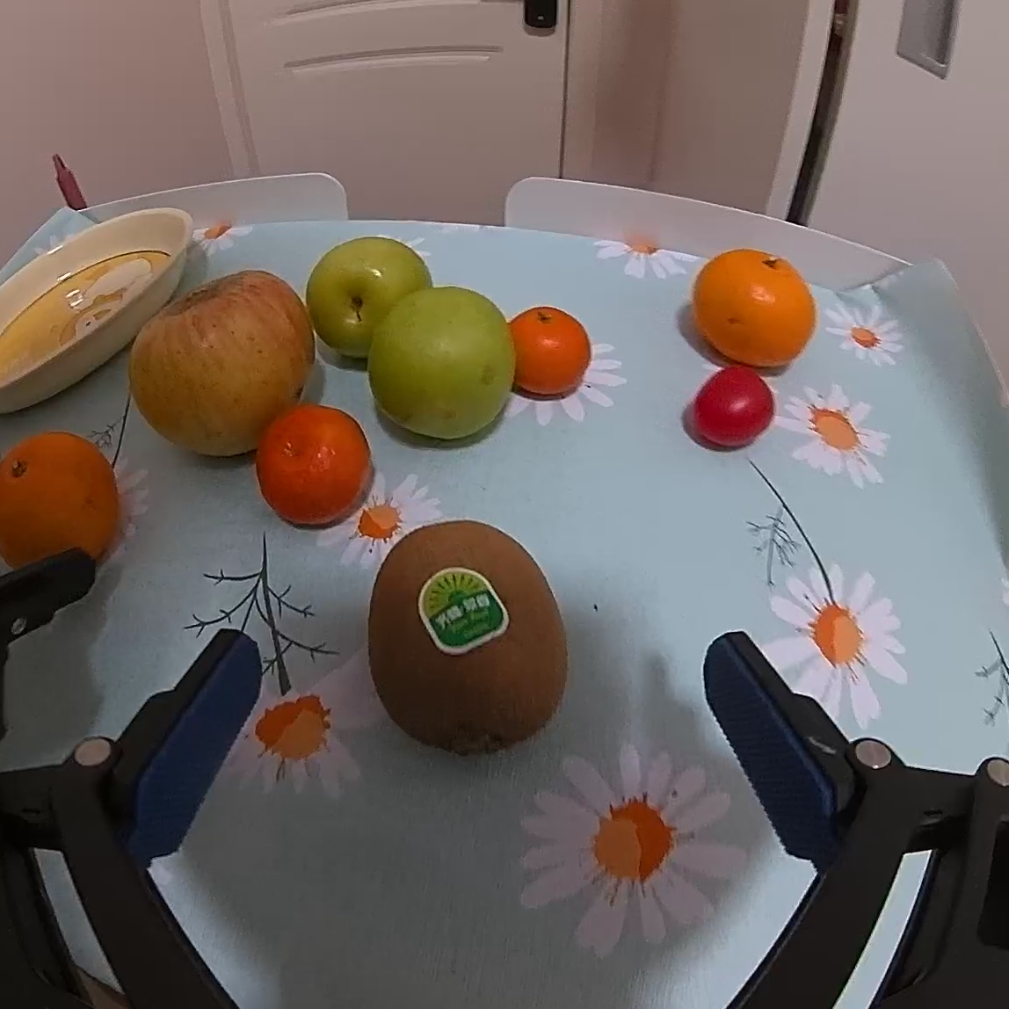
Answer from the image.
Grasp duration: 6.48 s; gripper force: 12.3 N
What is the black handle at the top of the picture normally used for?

Opening and closing the door

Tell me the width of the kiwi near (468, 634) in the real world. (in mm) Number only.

47

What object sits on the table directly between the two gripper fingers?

It is a brown kiwi with a sticker on it.

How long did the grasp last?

The grasp lasted 6.48 s.

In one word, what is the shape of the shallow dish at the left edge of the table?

Oval

